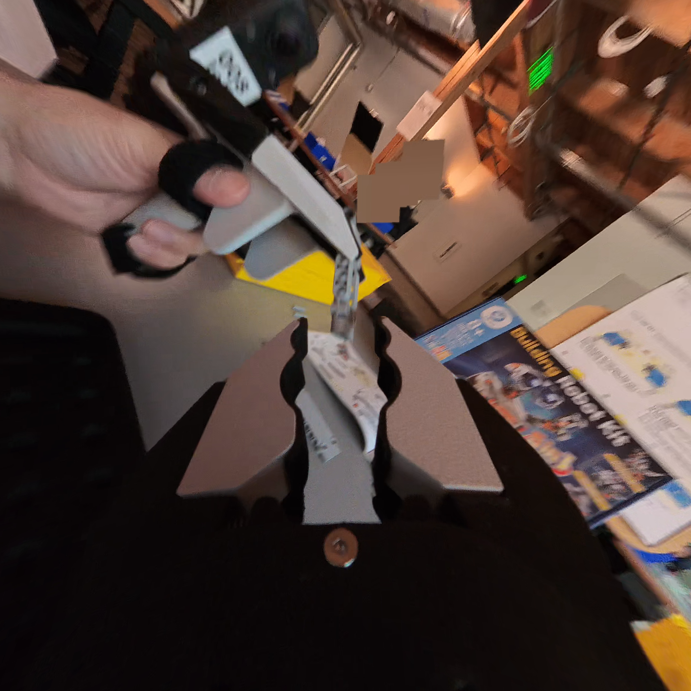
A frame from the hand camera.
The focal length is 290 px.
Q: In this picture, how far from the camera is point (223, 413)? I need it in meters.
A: 0.082
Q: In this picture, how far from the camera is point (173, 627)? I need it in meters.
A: 0.042
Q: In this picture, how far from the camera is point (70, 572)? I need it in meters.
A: 0.109
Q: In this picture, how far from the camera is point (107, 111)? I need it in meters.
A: 0.133
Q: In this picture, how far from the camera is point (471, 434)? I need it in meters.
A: 0.075
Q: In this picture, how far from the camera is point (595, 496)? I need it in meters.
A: 0.354
